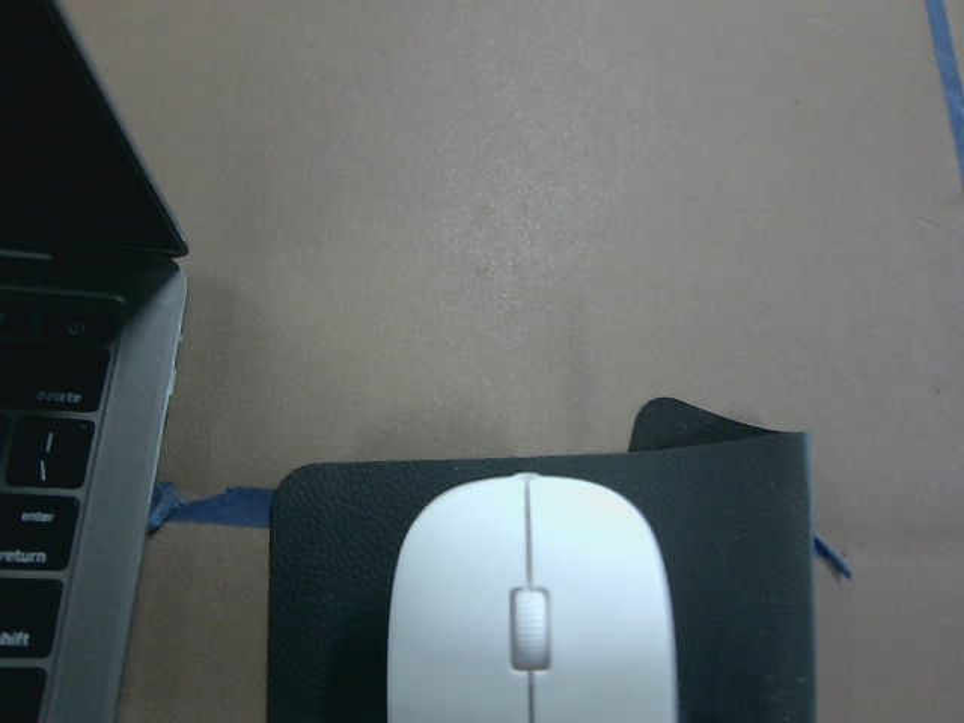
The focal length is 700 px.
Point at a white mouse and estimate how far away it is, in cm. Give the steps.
Position in the image: (530, 616)
Opposite edges: (392, 597), (669, 597)
Apparent size = 669 - 392 = 277 px
True size ≈ 5.1 cm
Depth = focal length · true size / apparent size = 700 · 5.1 / 277 = 12.9 cm
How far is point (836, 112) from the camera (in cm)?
27.1
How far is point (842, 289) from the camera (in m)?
0.244
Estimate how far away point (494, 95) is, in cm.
23.9
